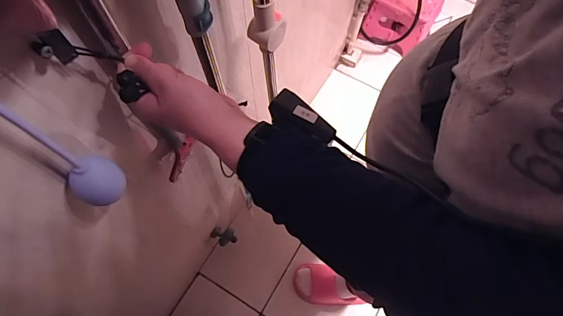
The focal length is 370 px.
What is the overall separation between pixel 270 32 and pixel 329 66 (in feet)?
3.09

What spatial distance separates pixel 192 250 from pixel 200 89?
0.73 meters

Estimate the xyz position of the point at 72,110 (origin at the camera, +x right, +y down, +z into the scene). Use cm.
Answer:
(-20.7, -4.7, 36.7)

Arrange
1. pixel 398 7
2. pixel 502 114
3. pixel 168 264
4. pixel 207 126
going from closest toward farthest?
pixel 502 114
pixel 207 126
pixel 168 264
pixel 398 7

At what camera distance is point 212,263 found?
1116mm

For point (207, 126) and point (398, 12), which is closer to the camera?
point (207, 126)

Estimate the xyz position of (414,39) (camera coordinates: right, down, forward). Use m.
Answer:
(0.498, -0.444, 1.381)

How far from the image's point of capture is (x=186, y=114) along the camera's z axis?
1.094ft

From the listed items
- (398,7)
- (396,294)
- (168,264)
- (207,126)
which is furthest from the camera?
(398,7)

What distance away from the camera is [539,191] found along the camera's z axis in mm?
169

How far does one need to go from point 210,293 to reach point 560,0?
43.82 inches

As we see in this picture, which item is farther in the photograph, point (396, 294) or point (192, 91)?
point (192, 91)

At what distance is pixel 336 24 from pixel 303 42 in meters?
0.32

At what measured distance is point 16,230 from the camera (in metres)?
0.38

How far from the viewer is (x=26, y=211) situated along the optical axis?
376 mm

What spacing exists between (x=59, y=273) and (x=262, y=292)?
71.8 centimetres

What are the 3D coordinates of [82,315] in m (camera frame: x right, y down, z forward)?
(-0.328, 0.260, 0.611)

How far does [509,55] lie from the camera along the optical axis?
0.666ft

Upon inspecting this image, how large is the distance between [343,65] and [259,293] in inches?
35.08

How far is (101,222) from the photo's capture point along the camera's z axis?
1.704 ft

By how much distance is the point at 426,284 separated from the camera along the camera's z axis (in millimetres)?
228

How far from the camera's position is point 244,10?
1.839ft

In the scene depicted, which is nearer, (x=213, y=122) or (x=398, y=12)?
(x=213, y=122)
